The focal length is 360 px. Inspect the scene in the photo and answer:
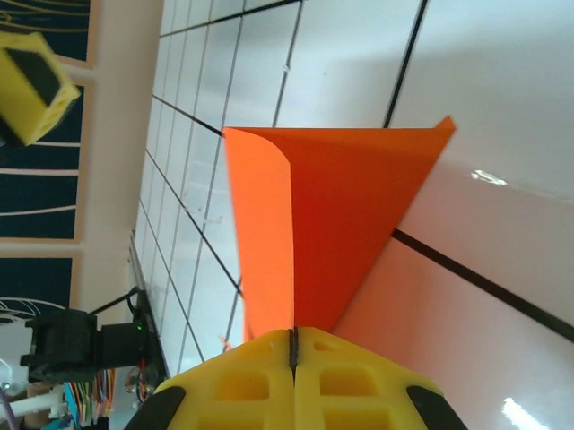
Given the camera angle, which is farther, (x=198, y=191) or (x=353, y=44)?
(x=198, y=191)

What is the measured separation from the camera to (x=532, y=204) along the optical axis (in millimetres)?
99

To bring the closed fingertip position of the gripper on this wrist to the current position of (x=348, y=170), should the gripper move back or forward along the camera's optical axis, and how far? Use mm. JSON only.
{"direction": "forward", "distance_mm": 29}

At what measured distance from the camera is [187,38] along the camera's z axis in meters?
0.446

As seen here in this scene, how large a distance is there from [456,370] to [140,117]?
27.55 inches

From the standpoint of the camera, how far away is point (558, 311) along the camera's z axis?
9.2 cm

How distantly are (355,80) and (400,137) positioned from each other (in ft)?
0.188

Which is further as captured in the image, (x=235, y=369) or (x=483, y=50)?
(x=483, y=50)

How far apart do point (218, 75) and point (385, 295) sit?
275 millimetres

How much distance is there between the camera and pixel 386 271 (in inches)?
5.65

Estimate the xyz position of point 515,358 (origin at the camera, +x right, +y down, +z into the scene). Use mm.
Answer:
(65, 40, 100)

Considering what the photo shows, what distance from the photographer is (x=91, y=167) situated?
0.682 metres

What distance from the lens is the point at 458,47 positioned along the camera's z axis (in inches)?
4.74

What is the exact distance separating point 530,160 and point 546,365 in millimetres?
56

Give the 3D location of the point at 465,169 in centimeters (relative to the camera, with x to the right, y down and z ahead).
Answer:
(5.9, -1.6, 11.6)

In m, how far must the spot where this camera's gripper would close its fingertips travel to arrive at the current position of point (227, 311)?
0.203

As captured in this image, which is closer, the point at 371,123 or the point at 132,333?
the point at 371,123

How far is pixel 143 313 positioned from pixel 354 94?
51.2 centimetres

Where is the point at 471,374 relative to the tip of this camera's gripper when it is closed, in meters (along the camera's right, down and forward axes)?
(0.056, 0.015, 0.018)

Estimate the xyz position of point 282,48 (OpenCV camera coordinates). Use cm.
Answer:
(-0.2, -11.0, 22.8)

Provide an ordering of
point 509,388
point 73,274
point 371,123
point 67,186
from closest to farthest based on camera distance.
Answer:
point 509,388 < point 371,123 < point 67,186 < point 73,274

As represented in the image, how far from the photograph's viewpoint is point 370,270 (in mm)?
151

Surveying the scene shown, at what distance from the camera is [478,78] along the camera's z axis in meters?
0.114

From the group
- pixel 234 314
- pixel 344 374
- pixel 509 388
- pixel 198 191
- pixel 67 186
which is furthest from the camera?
pixel 67 186

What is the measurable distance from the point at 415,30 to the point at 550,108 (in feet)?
0.208

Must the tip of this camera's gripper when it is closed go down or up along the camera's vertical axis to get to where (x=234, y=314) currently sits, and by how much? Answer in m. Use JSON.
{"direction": "down", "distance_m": 0.040}

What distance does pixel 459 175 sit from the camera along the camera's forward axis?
0.118 meters
